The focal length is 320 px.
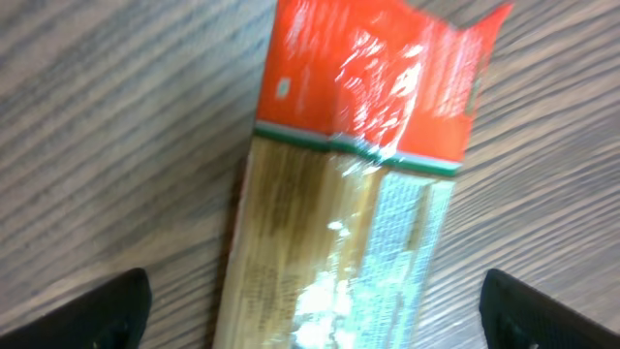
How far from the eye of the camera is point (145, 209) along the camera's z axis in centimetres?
13.4

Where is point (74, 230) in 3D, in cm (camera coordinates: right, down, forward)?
(-10.0, 2.3, 13.2)

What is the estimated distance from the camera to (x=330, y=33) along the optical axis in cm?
9.9

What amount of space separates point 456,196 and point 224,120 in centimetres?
11.3

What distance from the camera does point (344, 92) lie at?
0.324 feet

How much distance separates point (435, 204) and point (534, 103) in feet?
0.272

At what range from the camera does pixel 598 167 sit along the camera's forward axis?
159mm

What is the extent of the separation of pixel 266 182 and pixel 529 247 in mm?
143

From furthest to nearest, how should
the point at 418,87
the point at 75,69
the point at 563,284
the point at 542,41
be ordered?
the point at 563,284, the point at 542,41, the point at 75,69, the point at 418,87

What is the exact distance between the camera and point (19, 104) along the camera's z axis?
0.396 ft

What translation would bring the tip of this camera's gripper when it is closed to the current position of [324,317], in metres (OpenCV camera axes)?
(0.005, 0.017, 0.018)

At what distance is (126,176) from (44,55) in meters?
0.054

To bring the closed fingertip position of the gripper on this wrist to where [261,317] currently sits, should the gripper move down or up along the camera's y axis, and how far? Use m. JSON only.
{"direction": "down", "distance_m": 0.019}

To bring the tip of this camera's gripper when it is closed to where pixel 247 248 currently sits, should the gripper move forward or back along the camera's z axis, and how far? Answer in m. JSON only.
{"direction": "forward", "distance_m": 0.022}

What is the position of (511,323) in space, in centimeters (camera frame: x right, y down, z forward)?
(4.7, 3.5, 7.3)

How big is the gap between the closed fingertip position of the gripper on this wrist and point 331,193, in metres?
0.030

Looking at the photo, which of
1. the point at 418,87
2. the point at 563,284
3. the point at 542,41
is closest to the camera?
the point at 418,87

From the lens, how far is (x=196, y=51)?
0.412ft

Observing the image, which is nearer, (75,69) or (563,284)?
(75,69)

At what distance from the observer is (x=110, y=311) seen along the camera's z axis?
0.252 ft

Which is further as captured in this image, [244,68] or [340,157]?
[244,68]

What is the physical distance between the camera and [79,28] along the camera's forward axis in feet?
0.390

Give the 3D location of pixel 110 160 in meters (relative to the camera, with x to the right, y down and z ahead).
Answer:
(-0.083, -0.006, 0.129)

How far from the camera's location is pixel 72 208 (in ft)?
0.426

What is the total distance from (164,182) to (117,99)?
0.123 ft

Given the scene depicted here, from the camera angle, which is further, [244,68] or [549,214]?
[549,214]

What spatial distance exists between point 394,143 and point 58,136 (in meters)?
0.130
